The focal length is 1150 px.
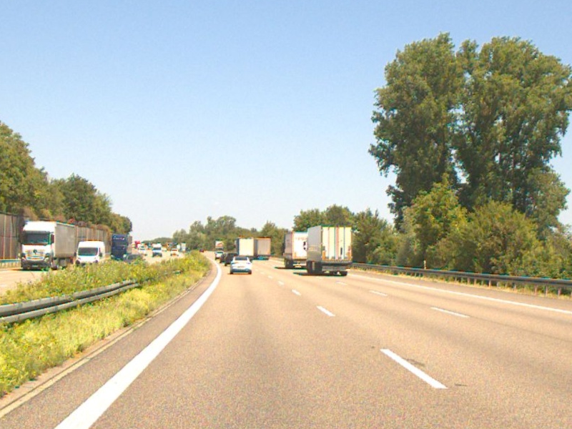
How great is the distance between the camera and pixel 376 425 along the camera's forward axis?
10564 mm

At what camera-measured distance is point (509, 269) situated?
6959 centimetres

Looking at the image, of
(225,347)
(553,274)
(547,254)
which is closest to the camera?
(225,347)

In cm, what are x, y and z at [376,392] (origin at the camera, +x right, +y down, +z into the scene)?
(104, 195, 1322)

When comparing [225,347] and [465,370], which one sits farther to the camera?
[225,347]

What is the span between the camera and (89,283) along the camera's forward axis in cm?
2876

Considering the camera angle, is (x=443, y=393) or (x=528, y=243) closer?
(x=443, y=393)

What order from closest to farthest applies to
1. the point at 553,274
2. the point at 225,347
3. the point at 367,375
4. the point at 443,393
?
the point at 443,393, the point at 367,375, the point at 225,347, the point at 553,274

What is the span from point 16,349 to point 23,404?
110 inches

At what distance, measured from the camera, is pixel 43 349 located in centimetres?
1562

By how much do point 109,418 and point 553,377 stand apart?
6665mm

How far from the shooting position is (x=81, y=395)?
12.7 metres

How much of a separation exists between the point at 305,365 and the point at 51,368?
3563 mm

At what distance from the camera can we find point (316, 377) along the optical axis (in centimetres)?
1501

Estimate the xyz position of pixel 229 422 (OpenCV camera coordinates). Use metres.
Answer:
(-0.53, 1.86, 10.79)

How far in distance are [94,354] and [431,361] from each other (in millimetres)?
5429

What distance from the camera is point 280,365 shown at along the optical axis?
16.4 meters

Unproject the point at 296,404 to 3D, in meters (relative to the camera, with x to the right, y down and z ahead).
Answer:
(0.11, 1.91, 12.13)

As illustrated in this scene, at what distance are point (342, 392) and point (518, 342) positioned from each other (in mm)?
9148

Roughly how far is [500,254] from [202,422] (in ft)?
210

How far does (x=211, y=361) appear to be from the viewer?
17.0 m

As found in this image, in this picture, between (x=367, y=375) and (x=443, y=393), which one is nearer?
(x=443, y=393)

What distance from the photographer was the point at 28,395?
1319cm
